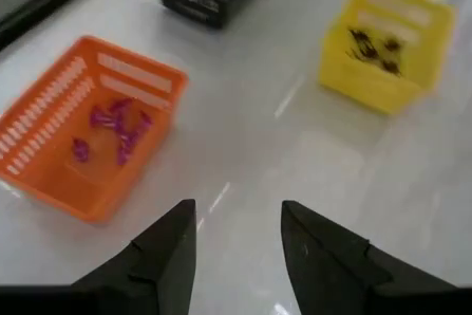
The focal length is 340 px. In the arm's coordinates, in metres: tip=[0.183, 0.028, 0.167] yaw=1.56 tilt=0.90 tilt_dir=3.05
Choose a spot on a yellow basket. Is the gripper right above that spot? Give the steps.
Yellow basket: pixel (386, 43)
Spot straight below the gripper: (199, 302)
Gap right in the picture: about 0.227 m
Gap up in the picture: about 0.297 m
Picture right, in the arm's axes = (cos(yaw), sin(yaw)) = (cos(1.56), sin(1.56)) = (0.011, 1.000)
Picture up, in the arm's axes = (-sin(yaw), cos(yaw)) = (-1.000, 0.011)
Move = gap right * picture right + gap up * picture up = 0.227 * (0.011, 1.000) + 0.297 * (-1.000, 0.011) = (-0.295, 0.230) m
Target = tip + move = (0.183, 0.028) + (-0.295, 0.230) = (-0.112, 0.258) m
Distance to move = sqrt((-0.295)^2 + 0.230^2) = 0.374 m
Lined up (within 0.02 m)? 0.374 >= 0.02, so no
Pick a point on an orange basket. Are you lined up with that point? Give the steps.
Orange basket: pixel (79, 126)
Spot straight below the gripper: (199, 302)
Gap right in the picture: about -0.119 m
Gap up in the picture: about 0.156 m
Picture right, in the arm's axes = (cos(yaw), sin(yaw)) = (cos(1.56), sin(1.56)) = (0.011, 1.000)
Picture up, in the arm's axes = (-sin(yaw), cos(yaw)) = (-1.000, 0.011)
Move = gap right * picture right + gap up * picture up = -0.119 * (0.011, 1.000) + 0.156 * (-1.000, 0.011) = (-0.157, -0.117) m
Target = tip + move = (0.183, 0.028) + (-0.157, -0.117) = (0.026, -0.089) m
Distance to move = sqrt((-0.157)^2 + (-0.117)^2) = 0.196 m
Lined up (within 0.02 m)? 0.196 >= 0.02, so no
